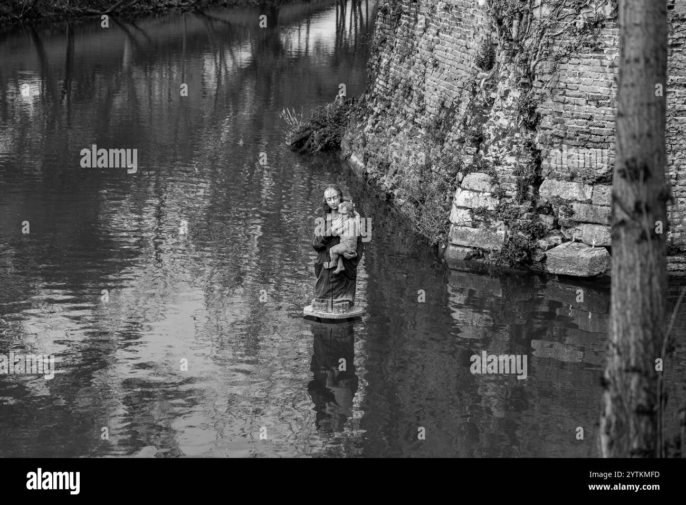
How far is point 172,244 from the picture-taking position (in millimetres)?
16375

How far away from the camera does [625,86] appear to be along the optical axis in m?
6.66

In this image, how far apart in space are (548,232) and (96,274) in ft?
25.6

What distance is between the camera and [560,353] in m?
12.5

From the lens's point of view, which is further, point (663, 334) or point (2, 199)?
point (2, 199)

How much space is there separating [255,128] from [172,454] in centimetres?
1819

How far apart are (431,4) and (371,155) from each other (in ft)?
13.5

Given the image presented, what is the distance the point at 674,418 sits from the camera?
10430 mm

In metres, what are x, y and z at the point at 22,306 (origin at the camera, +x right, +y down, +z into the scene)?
(-4.85, 0.81, 13.42)

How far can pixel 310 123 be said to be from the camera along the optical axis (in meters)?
25.2

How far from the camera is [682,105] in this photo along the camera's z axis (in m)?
14.8

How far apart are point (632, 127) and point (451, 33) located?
1216cm

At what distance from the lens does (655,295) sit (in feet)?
22.0

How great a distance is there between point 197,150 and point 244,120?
14.0ft

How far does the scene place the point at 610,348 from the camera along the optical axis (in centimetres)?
684

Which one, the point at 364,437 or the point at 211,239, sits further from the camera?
the point at 211,239

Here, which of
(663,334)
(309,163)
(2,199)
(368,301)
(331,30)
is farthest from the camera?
(331,30)

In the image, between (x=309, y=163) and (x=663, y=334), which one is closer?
(x=663, y=334)

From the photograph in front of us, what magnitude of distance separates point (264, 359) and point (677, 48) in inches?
337

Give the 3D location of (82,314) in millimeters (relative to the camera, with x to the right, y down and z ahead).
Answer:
(-3892, 917, 13219)

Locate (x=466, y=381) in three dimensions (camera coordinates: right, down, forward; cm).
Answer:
(160, 167, 1149)

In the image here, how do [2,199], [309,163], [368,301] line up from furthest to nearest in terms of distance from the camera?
[309,163] → [2,199] → [368,301]

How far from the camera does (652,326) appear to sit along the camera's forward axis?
263 inches
